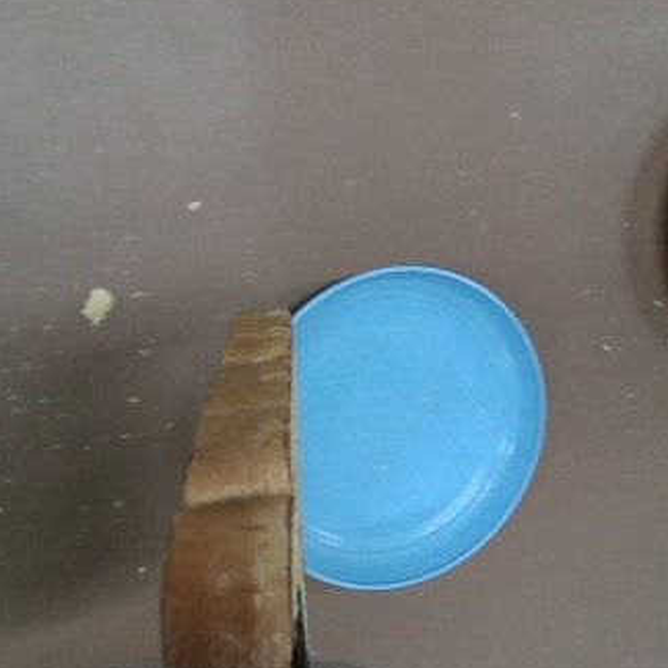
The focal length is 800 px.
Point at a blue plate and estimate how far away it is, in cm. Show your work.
Position in the image: (421, 398)
Opposite edges: (413, 266), (431, 577)
Size in the image = √((431 - 413)² + (577 - 266)²) = 312 px
Real size ≈ 19.7 cm
Depth = focal length · real size / size in the image = 800 · 19.7 / 312 = 50.5 cm
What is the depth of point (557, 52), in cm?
48.7
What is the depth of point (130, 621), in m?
0.47
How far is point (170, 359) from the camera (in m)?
0.45
